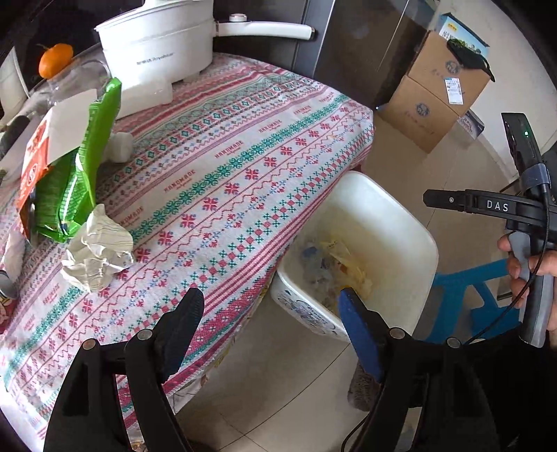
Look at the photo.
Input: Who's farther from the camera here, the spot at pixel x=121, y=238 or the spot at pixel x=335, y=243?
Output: the spot at pixel x=335, y=243
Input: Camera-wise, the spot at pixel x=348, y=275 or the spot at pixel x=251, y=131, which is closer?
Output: the spot at pixel x=251, y=131
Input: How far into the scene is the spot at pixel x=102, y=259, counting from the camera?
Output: approx. 14.1 centimeters
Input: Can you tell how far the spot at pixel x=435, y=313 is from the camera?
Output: approx. 50.4 centimeters
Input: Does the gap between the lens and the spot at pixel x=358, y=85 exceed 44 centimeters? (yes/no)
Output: yes
